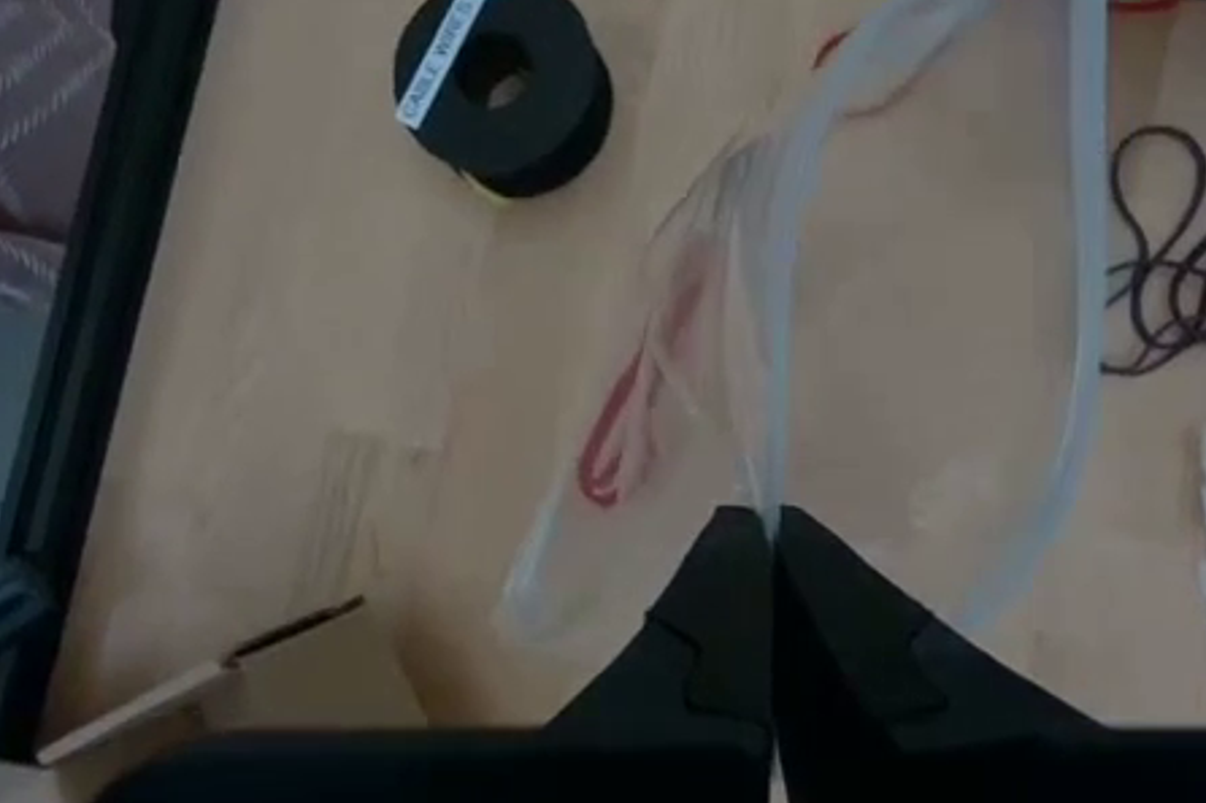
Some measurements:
- Determine the physical width of the black round roll near <504, 93>. [cm]
- It measures about 7.3 centimetres.
- Could you estimate how far the black round roll near <504, 93> is from the camera (cm)?
- Maybe 29.5 centimetres.
- Next, the distance between the bag near <853, 371> and the black round roll near <504, 93>. [cm]
- About 15.2 centimetres, straight-line.
